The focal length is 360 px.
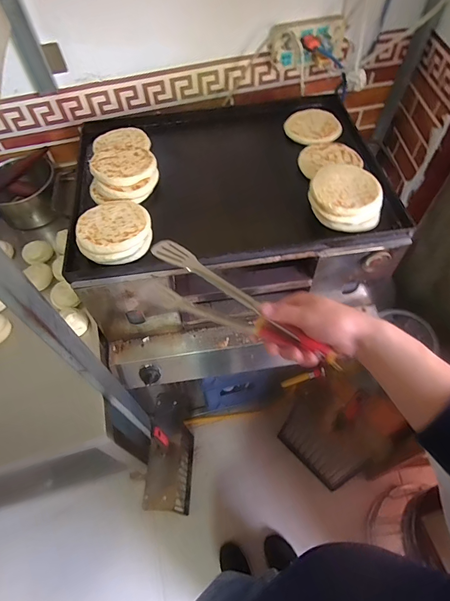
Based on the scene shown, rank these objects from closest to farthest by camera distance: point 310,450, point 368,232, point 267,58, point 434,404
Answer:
point 434,404 < point 368,232 < point 267,58 < point 310,450

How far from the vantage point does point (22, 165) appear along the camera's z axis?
3.286 ft

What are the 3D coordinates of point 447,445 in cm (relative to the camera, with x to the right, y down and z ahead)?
(24.4, 15.9, 39.7)

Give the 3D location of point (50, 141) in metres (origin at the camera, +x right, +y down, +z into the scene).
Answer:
(-0.482, -0.439, 1.000)

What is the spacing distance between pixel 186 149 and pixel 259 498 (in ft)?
4.36

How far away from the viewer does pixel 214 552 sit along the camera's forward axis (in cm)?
135.7

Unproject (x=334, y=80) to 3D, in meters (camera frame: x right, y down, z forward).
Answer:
(0.329, -0.662, 1.088)

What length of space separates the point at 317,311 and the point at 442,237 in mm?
861

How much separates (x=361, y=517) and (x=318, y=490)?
0.17 m

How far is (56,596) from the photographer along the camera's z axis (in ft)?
4.17

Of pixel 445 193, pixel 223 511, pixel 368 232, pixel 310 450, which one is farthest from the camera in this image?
pixel 310 450

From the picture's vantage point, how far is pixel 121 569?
131.4cm

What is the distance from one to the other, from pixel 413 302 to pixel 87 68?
1.19 meters

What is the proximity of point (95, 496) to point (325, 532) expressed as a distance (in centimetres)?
88.4

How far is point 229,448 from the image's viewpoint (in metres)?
1.54

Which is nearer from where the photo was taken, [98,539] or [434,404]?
[434,404]

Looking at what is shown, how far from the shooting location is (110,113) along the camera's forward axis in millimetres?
990

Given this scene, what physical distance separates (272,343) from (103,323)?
467 millimetres

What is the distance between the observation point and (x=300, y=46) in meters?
0.91

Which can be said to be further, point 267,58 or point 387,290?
point 387,290

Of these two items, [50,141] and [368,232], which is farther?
[50,141]

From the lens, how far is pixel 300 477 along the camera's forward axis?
1.47m

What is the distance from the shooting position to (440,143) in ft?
3.32
